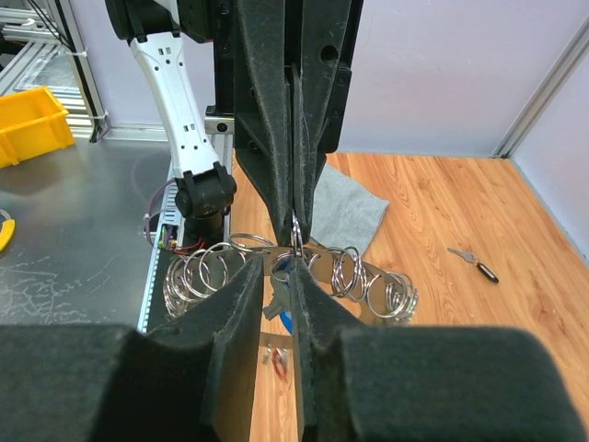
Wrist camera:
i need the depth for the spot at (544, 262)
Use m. Around 0.706 m
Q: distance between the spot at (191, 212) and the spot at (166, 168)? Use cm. Around 24.8 cm
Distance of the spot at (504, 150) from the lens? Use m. Around 0.958 m
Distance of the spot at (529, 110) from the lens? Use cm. Around 87.0 cm
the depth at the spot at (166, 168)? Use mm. Around 750 mm
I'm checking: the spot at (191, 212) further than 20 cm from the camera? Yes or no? Yes
